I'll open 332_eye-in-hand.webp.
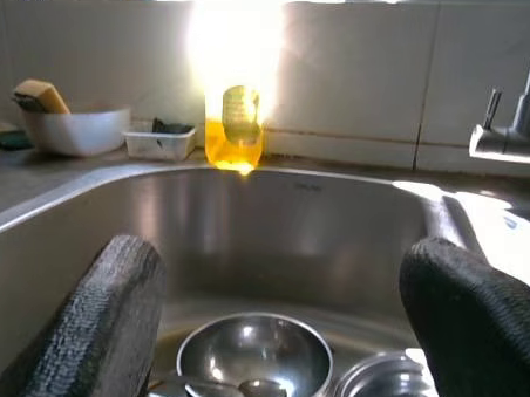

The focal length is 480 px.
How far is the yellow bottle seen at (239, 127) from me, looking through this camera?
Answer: The camera is 55.7cm from the yellow bottle seen at (239, 127).
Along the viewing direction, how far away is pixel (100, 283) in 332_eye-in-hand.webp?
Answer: 7.4cm, roughly.
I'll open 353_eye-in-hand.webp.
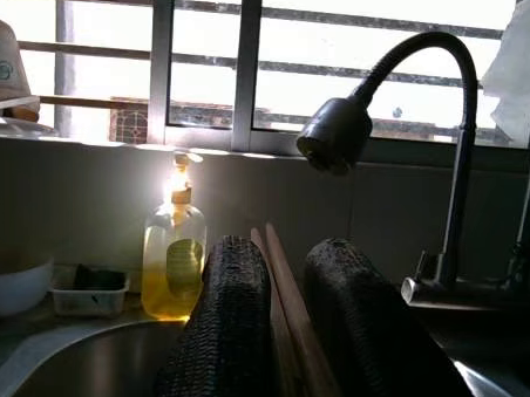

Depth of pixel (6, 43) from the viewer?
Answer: Its depth is about 80.1cm.
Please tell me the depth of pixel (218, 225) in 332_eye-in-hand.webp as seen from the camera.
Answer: That's 58.1cm.
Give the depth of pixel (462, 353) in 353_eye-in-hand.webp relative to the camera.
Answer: I'd say 52.4cm.
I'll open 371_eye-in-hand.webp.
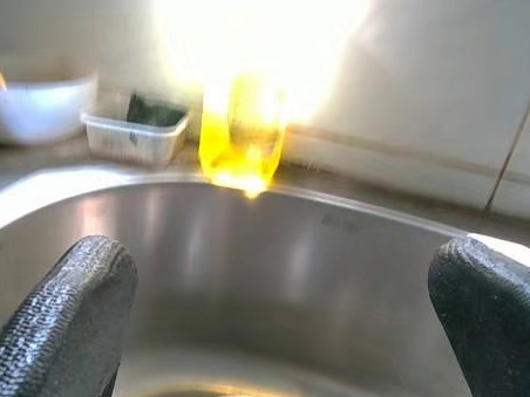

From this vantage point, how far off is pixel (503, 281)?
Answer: Approximately 7.9cm.
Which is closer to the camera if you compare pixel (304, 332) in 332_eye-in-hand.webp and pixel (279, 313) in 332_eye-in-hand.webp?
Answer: Pixel (304, 332) in 332_eye-in-hand.webp, it seems.
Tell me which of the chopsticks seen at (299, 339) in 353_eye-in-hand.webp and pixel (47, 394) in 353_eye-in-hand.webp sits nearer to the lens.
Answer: The chopsticks seen at (299, 339) in 353_eye-in-hand.webp, by the look of it.
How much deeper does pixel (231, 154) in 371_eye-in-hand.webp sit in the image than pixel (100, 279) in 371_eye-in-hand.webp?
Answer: Pixel (231, 154) in 371_eye-in-hand.webp is 31.4cm farther back.
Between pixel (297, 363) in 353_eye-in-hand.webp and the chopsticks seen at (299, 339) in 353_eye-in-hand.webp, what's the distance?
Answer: Looks like 0.5cm.
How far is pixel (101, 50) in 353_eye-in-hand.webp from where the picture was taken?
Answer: Maybe 84.3cm.
